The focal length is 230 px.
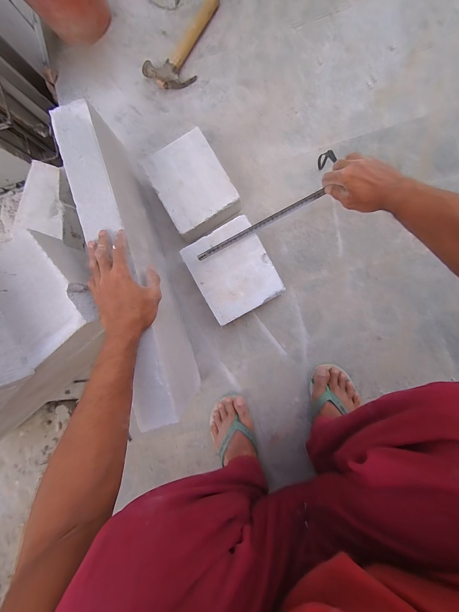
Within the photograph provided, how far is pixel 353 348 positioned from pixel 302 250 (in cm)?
26.5

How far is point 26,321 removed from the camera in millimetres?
379

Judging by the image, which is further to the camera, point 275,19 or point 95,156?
point 275,19

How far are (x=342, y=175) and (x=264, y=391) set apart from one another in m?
0.49

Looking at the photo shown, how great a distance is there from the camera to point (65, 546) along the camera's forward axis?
0.729ft

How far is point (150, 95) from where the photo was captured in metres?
0.60

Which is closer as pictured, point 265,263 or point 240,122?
point 265,263

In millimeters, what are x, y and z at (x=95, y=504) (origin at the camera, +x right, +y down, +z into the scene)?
(-153, 226, 265)

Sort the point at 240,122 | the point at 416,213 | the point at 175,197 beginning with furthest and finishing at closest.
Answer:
the point at 240,122, the point at 175,197, the point at 416,213

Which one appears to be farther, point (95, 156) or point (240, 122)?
point (240, 122)

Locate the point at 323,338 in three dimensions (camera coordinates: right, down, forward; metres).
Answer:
(0.225, 0.079, 0.556)

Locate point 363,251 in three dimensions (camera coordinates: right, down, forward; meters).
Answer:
(0.320, -0.129, 0.552)

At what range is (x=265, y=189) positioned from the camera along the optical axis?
0.57 meters

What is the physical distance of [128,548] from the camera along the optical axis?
0.18 meters

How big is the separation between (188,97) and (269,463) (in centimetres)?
92.9

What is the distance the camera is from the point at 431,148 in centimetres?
53.3

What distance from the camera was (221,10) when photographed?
57.2 centimetres

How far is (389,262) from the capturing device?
1.800ft

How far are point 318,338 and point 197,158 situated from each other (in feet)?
1.62

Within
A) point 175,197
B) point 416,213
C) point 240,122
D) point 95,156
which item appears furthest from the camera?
point 240,122

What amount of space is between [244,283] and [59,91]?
28.17 inches

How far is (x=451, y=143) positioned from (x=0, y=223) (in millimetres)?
1195

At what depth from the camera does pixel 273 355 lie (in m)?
0.57
